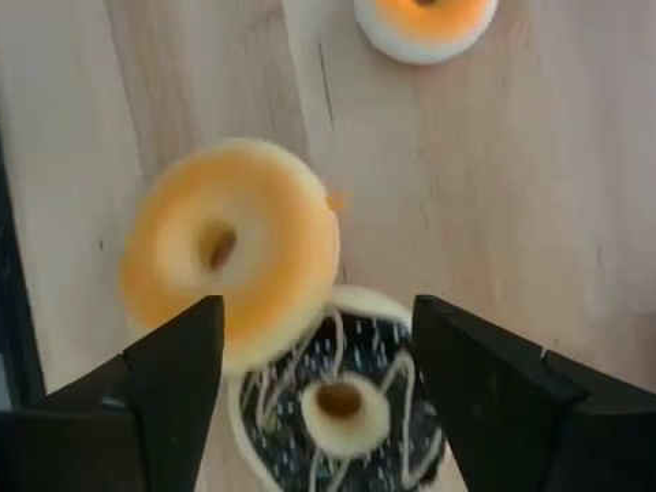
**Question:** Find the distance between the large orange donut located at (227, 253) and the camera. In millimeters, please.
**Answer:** 143 mm

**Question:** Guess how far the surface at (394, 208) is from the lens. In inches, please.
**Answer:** 7.0 in

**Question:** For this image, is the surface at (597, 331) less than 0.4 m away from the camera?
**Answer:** yep

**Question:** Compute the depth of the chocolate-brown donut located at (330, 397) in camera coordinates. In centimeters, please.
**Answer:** 16.0 cm

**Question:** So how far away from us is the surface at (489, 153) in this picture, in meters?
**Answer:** 0.172 m

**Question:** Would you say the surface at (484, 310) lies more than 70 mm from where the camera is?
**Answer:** yep

